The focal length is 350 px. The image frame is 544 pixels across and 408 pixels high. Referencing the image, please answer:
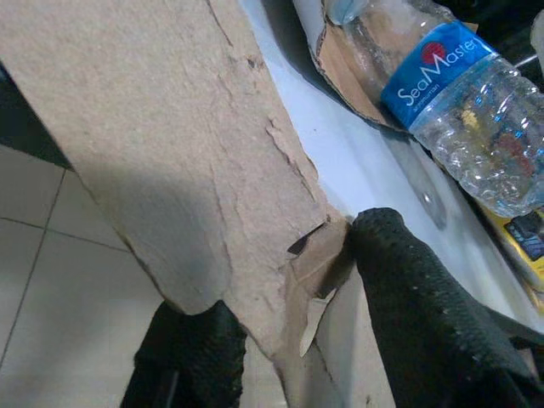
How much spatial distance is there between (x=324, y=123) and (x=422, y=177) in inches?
4.37

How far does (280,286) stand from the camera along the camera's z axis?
0.07m

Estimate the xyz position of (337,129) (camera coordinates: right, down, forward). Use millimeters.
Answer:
(26, -31, 141)

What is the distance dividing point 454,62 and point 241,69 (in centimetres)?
12.6

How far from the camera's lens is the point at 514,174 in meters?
0.16

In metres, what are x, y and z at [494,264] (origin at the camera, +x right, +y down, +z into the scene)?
(0.173, 0.047, 0.270)

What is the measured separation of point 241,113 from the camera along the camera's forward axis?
70mm

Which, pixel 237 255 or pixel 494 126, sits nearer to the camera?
pixel 237 255

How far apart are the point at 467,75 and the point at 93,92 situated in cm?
15.7

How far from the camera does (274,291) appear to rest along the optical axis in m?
0.07

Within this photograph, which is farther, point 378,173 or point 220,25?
point 378,173

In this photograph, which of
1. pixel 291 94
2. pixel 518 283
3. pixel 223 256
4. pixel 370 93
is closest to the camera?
pixel 223 256

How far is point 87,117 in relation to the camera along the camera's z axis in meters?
0.05

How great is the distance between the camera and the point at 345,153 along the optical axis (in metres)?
0.14

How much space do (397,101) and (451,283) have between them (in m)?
0.13

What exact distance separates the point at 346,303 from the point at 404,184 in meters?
0.11

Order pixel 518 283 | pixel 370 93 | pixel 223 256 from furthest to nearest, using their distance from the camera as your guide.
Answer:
1. pixel 518 283
2. pixel 370 93
3. pixel 223 256

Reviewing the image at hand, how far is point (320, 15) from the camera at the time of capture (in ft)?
0.39

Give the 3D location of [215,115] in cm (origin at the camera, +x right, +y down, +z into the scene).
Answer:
(-1.1, -1.7, 6.6)

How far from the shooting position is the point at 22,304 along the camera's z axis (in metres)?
0.59

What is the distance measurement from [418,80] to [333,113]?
0.05m

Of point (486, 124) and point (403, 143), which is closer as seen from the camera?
point (486, 124)

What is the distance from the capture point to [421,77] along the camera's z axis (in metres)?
0.16
